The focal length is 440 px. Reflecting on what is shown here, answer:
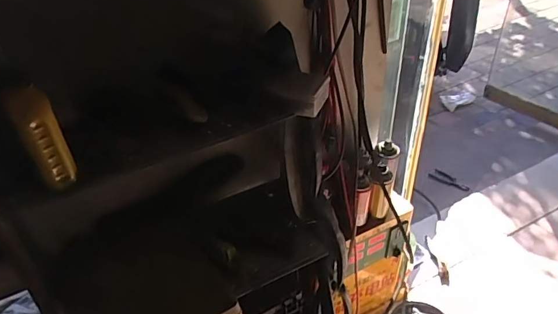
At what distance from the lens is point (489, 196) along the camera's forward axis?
2143 millimetres

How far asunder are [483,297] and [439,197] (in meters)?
0.576

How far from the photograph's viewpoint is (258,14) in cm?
79.2

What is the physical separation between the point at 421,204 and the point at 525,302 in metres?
0.578

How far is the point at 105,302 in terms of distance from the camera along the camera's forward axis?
0.805 m

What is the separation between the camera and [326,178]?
103.4cm

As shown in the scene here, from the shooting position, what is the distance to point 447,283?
5.728 ft

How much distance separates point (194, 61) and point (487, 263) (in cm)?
156.9

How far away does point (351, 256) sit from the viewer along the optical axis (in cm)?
114.4

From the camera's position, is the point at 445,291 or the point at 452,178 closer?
the point at 445,291

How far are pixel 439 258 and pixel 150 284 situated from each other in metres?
1.366

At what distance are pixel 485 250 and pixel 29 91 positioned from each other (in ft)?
6.059

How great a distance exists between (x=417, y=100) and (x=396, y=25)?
267 millimetres

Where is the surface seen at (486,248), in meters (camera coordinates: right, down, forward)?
(0.859, 0.379, 1.885)

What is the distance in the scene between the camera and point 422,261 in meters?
1.807

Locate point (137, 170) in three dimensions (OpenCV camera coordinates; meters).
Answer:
(-0.214, 0.020, 0.646)

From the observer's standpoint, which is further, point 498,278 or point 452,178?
point 452,178

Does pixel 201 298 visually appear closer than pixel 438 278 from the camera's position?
Yes

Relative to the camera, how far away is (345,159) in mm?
1070

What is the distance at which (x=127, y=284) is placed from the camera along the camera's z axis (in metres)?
0.809

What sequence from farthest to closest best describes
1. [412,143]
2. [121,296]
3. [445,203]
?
[445,203]
[412,143]
[121,296]

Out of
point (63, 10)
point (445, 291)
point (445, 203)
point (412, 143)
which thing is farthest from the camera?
point (445, 203)

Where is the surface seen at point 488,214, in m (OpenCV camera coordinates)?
(0.942, 0.257, 2.045)
